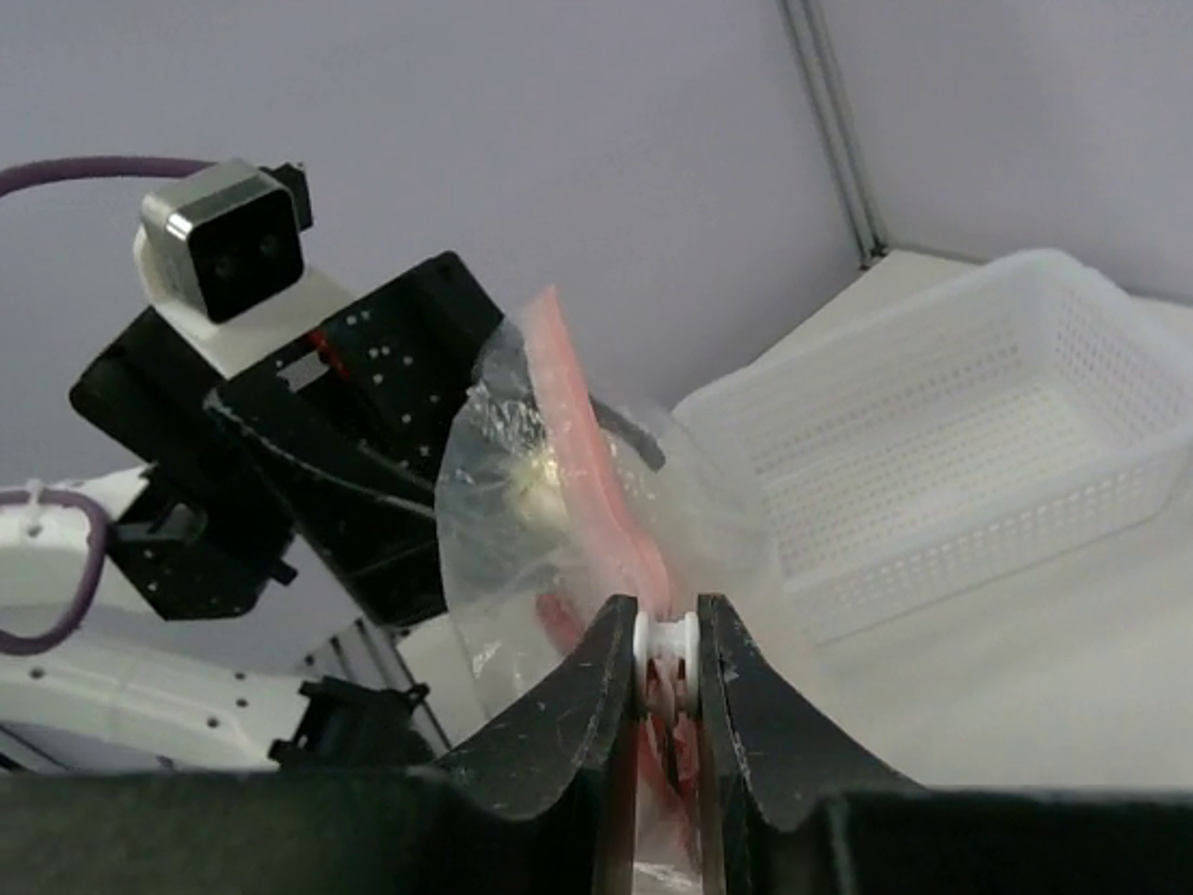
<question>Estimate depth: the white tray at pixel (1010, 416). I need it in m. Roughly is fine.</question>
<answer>0.70</answer>
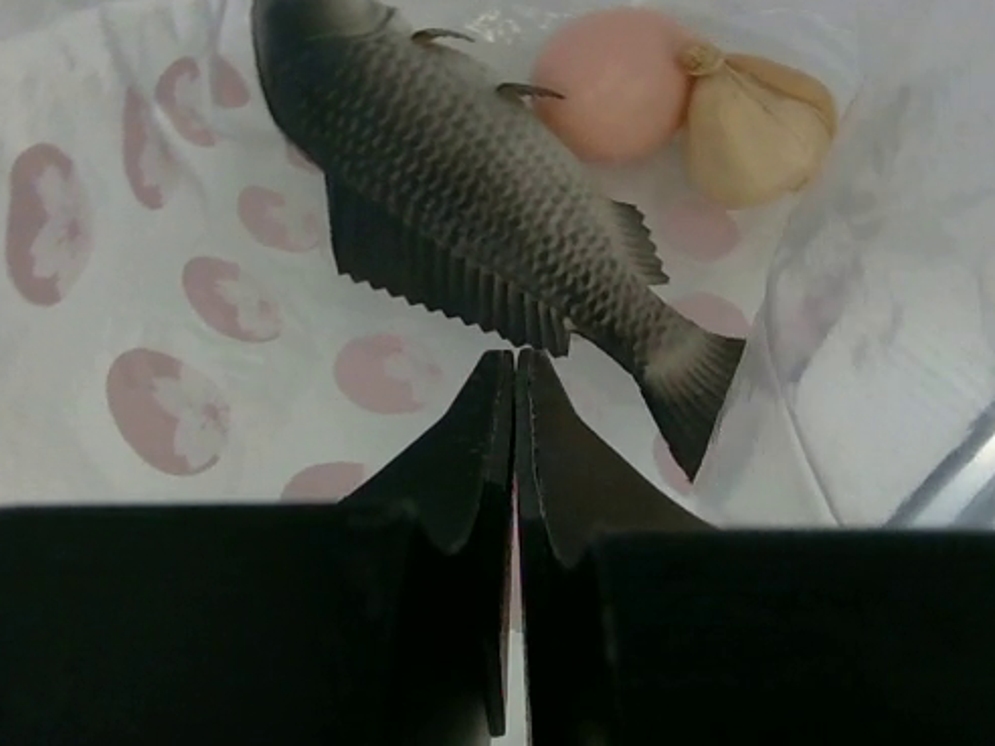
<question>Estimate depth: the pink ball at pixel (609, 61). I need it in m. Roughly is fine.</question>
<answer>0.23</answer>
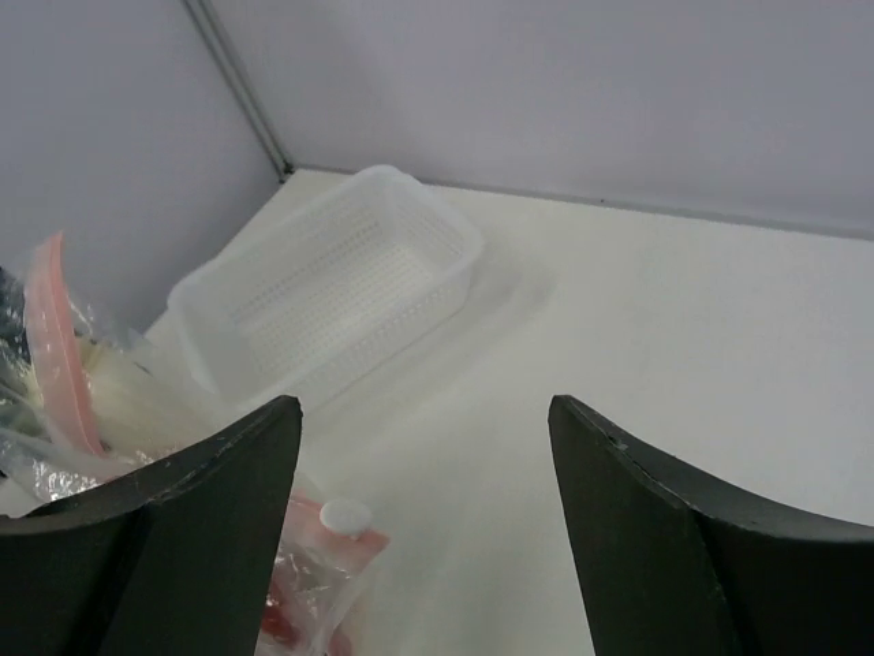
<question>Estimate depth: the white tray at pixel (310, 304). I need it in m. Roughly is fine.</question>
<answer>0.75</answer>
